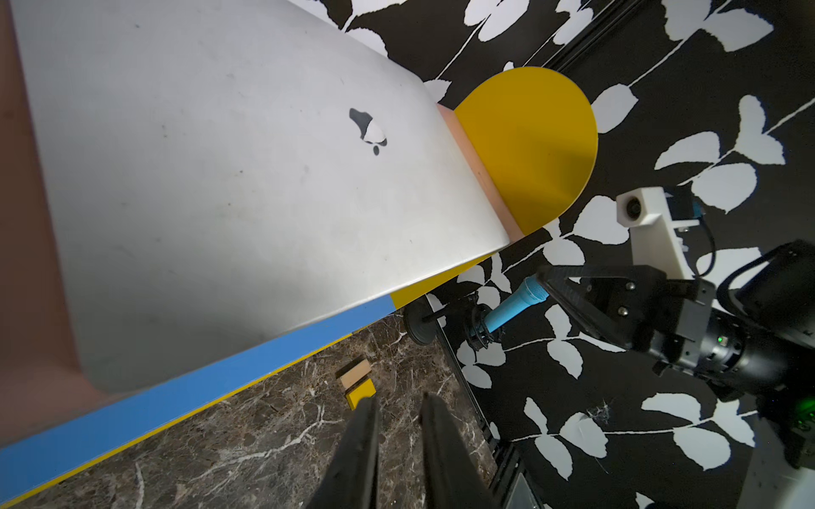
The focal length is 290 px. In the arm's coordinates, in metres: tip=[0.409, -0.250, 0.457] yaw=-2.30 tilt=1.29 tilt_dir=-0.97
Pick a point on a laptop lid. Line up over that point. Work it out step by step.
Laptop lid: at (220, 176)
Going straight down, the gripper lands at: (169, 488)
Gap right in the picture ≈ -0.079 m, ignoring height (the point only appears right of the landing spot because of the viewpoint)
Gap up in the picture ≈ 0.069 m
Picture right, in the arm's axes = (cos(yaw), sin(yaw)) = (cos(-2.30), sin(-2.30)) = (-0.666, -0.746)
Picture up, in the arm's axes = (-sin(yaw), cos(yaw)) = (0.746, -0.666)
Move = gap right · picture right + gap up · picture up = -0.079 · (-0.666, -0.746) + 0.069 · (0.746, -0.666) = (0.104, 0.013) m
New position = tip + move = (0.409, -0.250) + (0.104, 0.013) = (0.513, -0.237) m
Length of the move = √(0.104² + 0.013²) = 0.105 m
Lined up before the move (within 0.02 m)? 0.105 ≥ 0.02, so no
